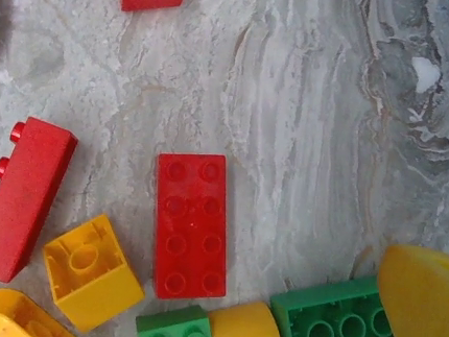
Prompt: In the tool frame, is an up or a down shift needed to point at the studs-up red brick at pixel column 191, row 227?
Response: To aim directly at the studs-up red brick at pixel column 191, row 227, the end effector must shift, in its own frame, down.

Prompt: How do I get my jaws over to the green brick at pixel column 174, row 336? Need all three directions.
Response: Move 0.3 cm left, 9.2 cm down and 4.9 cm forward.

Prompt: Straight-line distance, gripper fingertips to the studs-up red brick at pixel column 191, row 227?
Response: About 9.2 cm straight-line.

